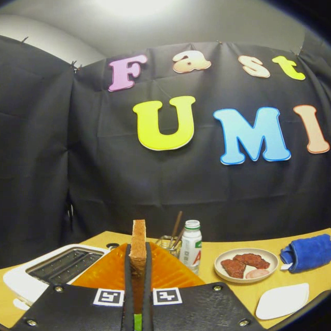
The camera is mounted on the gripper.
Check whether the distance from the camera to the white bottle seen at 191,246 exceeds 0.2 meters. yes
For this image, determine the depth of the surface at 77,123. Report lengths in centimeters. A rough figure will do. ~85 centimeters
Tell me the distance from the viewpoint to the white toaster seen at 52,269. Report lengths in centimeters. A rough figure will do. ~18 centimeters
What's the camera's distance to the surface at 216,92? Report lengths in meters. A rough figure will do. ~0.72 meters
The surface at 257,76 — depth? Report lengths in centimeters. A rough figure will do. ~67 centimeters
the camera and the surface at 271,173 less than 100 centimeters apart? yes
